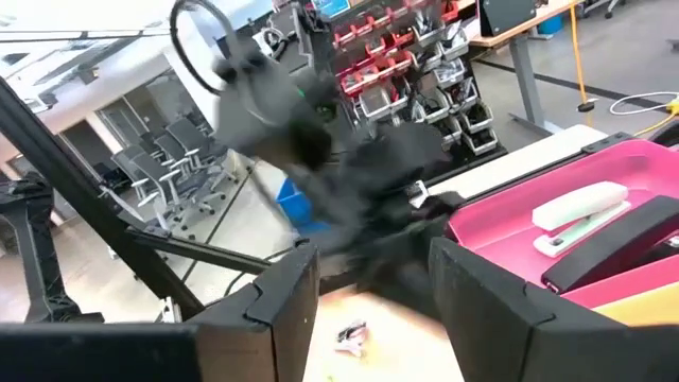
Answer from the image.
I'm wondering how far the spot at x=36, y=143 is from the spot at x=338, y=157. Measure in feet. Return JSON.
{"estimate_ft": 1.4}
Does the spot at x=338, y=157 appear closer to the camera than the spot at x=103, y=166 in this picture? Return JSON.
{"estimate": true}
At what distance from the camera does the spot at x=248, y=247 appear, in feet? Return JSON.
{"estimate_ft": 8.9}
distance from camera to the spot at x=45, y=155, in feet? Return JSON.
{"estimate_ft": 1.5}
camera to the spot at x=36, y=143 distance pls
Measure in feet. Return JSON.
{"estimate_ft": 1.4}
